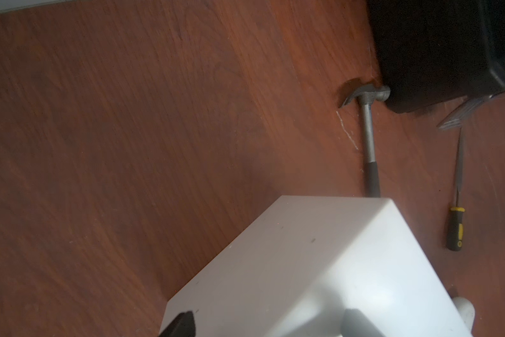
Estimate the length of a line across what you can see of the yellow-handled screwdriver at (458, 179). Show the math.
Real size ~ 18.0 cm
Edges: (453, 251), (463, 126)
Size in the image = sqrt((463 - 453)**2 + (251 - 126)**2) = 125 px
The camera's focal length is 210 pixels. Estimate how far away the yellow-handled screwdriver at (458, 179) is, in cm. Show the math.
Depth = focal length * real size / size in the image = 210 * 18.0 / 125 = 30.2 cm
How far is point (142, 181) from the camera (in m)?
0.198
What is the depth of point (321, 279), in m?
0.102
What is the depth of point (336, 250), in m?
0.110
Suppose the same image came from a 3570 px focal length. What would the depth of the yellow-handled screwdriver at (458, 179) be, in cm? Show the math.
Depth = focal length * real size / size in the image = 3570 * 18.0 / 125 = 514.1 cm
